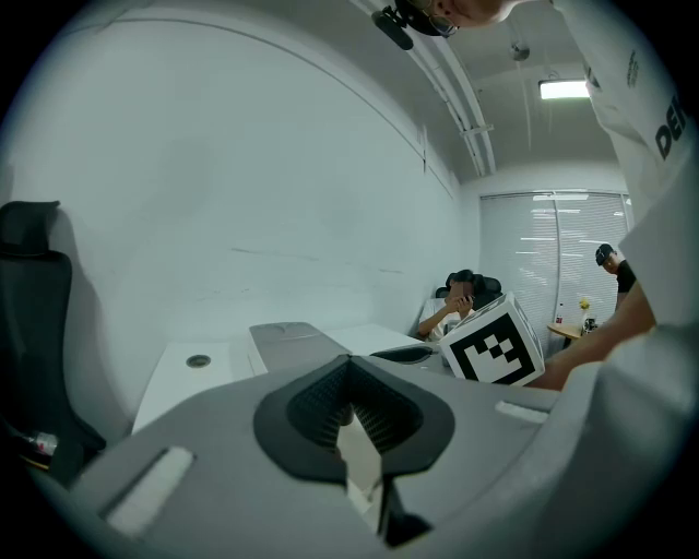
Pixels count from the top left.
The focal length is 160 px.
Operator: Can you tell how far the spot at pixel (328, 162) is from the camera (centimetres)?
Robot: 66.3 centimetres.
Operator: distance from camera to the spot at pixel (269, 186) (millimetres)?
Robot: 518 millimetres.
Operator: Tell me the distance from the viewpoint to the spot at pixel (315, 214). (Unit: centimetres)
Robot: 65.4 centimetres.
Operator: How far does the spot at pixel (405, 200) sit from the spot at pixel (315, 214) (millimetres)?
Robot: 766 millimetres.
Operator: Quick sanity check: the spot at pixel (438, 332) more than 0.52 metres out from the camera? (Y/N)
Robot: Y.
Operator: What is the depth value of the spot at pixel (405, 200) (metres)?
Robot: 1.098 metres.
